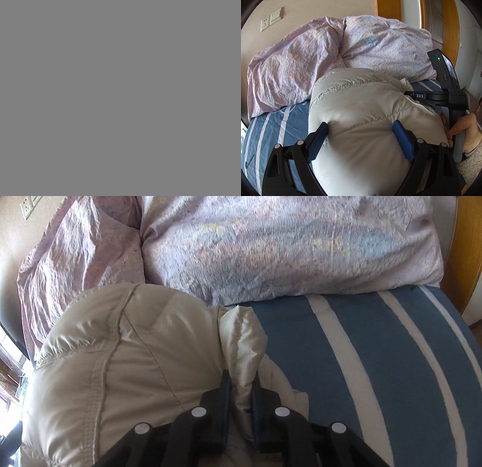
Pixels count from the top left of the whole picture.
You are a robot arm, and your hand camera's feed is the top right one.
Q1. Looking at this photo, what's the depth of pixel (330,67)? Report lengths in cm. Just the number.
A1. 30.3

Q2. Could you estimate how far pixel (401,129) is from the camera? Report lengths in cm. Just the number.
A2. 9.1

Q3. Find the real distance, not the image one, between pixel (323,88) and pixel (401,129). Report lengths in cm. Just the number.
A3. 14.4

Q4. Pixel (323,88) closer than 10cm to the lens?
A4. no

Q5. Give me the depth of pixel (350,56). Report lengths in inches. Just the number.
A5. 14.0

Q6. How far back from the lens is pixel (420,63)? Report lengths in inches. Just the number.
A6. 14.5

